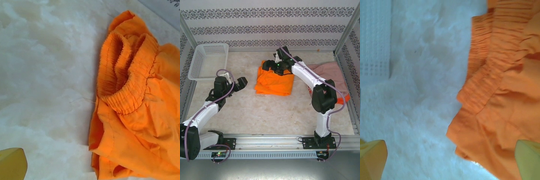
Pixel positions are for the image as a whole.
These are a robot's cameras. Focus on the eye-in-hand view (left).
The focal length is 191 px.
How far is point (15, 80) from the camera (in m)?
0.226
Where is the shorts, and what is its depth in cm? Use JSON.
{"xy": [151, 107], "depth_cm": 29.7}
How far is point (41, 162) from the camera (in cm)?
21.4
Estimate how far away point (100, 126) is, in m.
0.262
